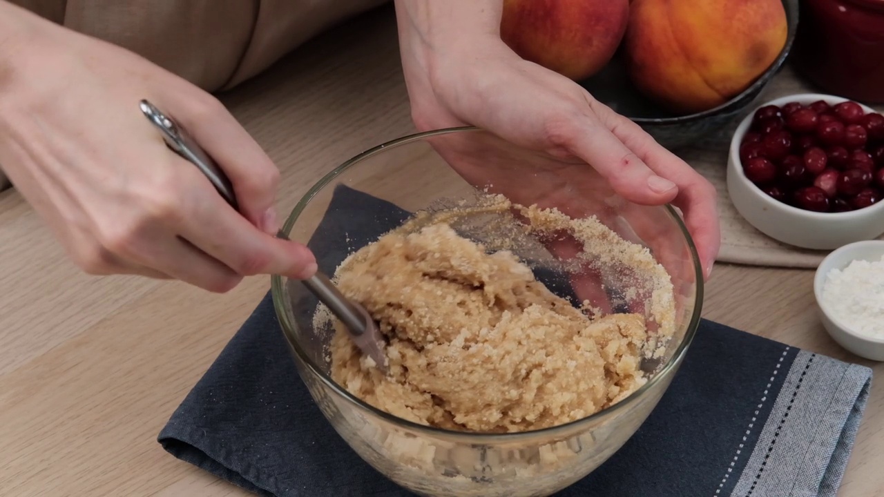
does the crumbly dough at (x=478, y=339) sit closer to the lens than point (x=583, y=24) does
Yes
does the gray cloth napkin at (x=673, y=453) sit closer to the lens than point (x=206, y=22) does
Yes
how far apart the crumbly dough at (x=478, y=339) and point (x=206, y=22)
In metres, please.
About 0.278 metres
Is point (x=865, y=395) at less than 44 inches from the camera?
Yes
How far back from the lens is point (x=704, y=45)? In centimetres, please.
About 69.9 centimetres
